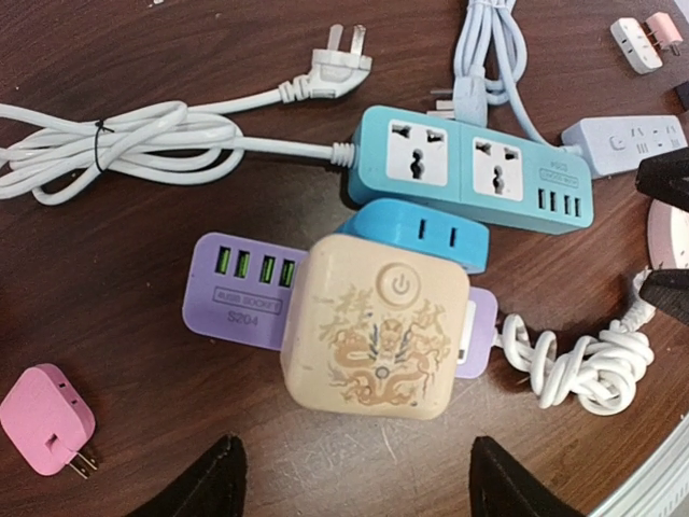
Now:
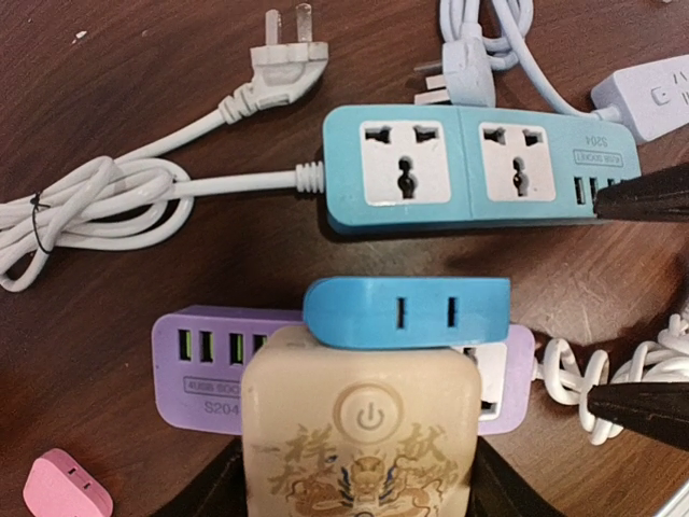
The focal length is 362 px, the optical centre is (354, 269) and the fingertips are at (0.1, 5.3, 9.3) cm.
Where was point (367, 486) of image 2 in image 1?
[389, 344]
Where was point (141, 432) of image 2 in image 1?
[146, 350]
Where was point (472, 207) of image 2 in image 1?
[461, 194]
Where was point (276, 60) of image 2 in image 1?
[333, 62]
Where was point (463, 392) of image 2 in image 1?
[458, 286]
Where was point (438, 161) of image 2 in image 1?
[441, 157]
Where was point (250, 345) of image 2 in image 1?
[280, 267]
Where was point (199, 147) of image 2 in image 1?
[254, 115]
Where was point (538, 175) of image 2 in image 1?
[512, 181]
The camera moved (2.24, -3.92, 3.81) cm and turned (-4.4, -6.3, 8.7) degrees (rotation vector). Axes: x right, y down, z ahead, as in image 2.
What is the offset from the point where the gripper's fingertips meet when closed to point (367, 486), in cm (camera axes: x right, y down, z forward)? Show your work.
Same point in image 1: (389, 344)
Lens distortion: too large to triangulate
Estimated depth ~ 7.2 cm
Right of the camera ~ 0.3 cm
Down from the camera ~ 4.9 cm
Offset = (right, down, depth) - fingertips = (0.3, 4.9, 7.2) - (0.1, 5.3, 9.3) = (0.2, -0.4, -2.1) cm
If I closed now, would that point be between the fingertips? maybe
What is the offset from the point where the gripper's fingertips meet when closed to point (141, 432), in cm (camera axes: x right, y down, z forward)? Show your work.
Same point in image 1: (146, 350)
Lens distortion: too large to triangulate
Estimated depth ~ 15.8 cm
Right of the camera ~ -11.4 cm
Down from the camera ~ 8.7 cm
Offset = (right, down, depth) - fingertips = (-11.4, 8.7, 15.8) - (0.1, 5.3, 9.3) = (-11.5, 3.4, 6.5) cm
If I closed now, would that point be between the fingertips? no
